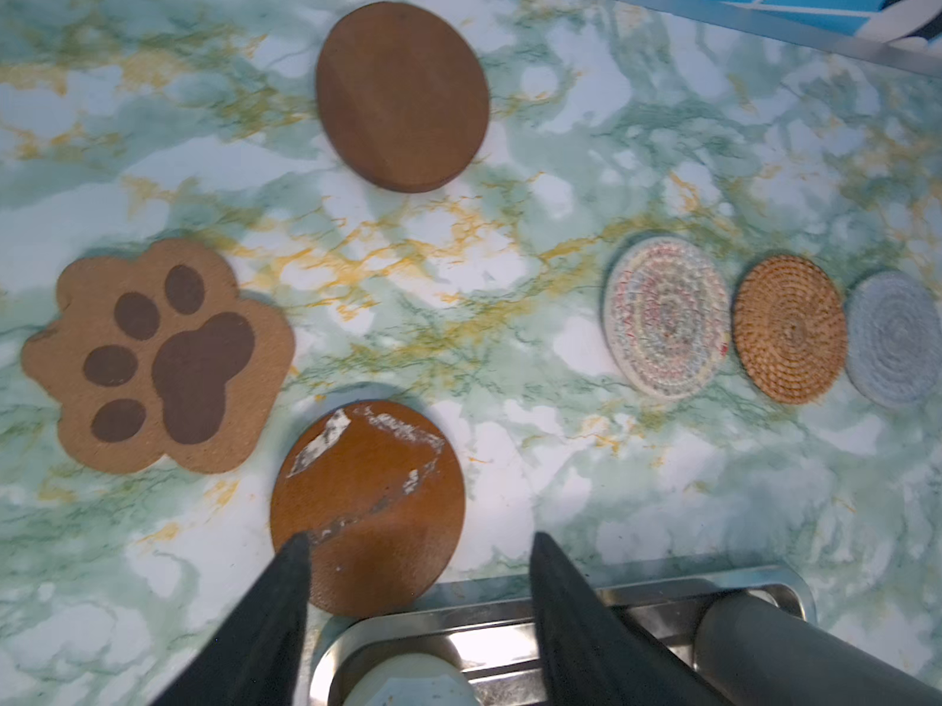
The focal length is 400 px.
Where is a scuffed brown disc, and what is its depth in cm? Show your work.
Pixel: (369, 506)
Endpoints: (311, 425), (427, 589)
Size in the image = sqrt((427 - 311)**2 + (589 - 425)**2) = 201 px
Real size ~ 11.1 cm
Distance = focal length * real size / size in the image = 400 * 11.1 / 201 = 22.1 cm
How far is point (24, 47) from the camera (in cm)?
21.1
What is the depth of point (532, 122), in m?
0.274
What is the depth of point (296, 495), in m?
0.215
